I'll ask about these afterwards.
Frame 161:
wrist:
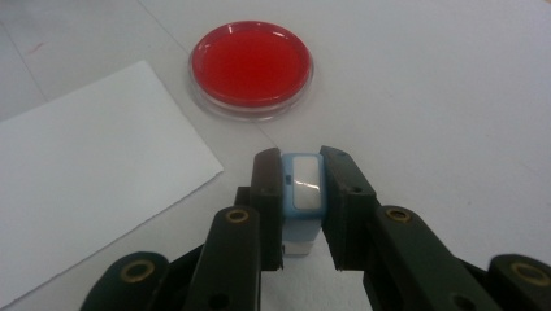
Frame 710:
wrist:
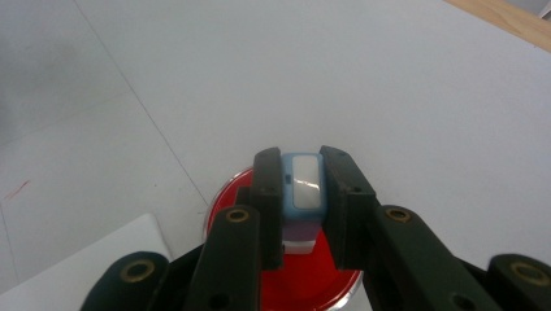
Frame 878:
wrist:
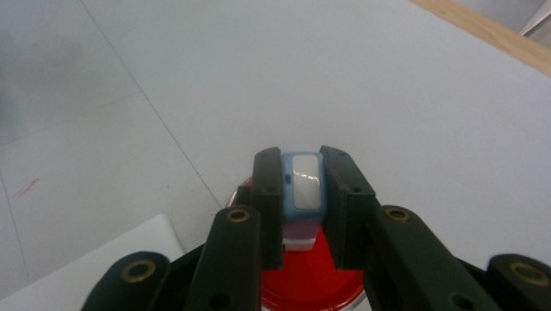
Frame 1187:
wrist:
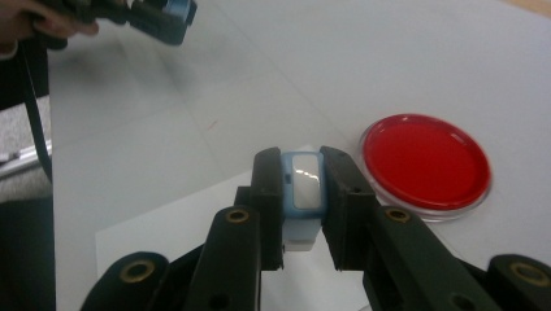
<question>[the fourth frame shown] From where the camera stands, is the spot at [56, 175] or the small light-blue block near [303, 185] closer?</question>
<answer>The small light-blue block near [303, 185]</answer>
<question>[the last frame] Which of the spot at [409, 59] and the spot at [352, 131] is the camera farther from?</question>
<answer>The spot at [409, 59]</answer>
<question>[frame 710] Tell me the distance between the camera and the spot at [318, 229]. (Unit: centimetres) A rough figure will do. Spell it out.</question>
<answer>Nine centimetres</answer>
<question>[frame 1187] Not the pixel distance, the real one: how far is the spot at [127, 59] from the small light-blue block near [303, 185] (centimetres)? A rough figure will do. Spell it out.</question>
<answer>Twenty-eight centimetres</answer>
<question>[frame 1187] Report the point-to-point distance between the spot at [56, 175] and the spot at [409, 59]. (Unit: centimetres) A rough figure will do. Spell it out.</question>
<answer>Thirty-one centimetres</answer>
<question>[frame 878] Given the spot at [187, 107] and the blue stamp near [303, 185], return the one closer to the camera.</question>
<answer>The blue stamp near [303, 185]</answer>
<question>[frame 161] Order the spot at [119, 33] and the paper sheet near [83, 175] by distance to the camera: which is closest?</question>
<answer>The paper sheet near [83, 175]</answer>
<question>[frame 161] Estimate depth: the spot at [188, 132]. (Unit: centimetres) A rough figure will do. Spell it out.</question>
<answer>Seventeen centimetres</answer>
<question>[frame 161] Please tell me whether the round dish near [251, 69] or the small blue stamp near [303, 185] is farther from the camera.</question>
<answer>The round dish</answer>
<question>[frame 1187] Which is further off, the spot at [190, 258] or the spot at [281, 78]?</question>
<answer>The spot at [281, 78]</answer>
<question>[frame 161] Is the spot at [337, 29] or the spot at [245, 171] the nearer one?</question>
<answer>The spot at [245, 171]</answer>
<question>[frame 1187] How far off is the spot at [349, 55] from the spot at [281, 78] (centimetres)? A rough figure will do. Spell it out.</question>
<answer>Eight centimetres</answer>
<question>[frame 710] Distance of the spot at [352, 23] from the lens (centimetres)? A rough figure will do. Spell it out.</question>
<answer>Twenty-five centimetres</answer>
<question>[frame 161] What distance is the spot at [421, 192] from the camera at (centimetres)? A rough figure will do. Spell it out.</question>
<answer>Sixteen centimetres</answer>
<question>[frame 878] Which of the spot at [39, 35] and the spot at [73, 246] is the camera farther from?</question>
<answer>The spot at [39, 35]</answer>
